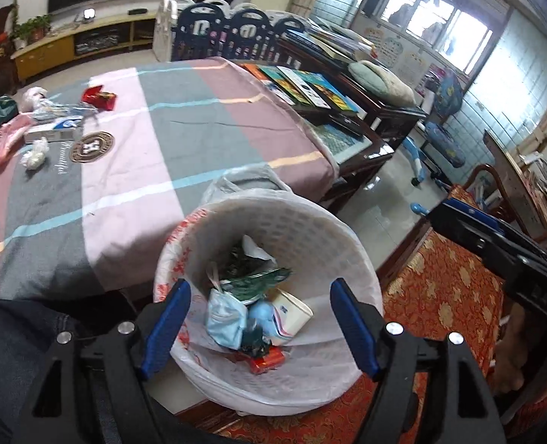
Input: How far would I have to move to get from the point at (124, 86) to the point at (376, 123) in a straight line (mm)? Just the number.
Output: 822
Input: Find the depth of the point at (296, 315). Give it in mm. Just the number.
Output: 350
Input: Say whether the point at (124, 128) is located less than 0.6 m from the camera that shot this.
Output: yep
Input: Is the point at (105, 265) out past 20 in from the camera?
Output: nope
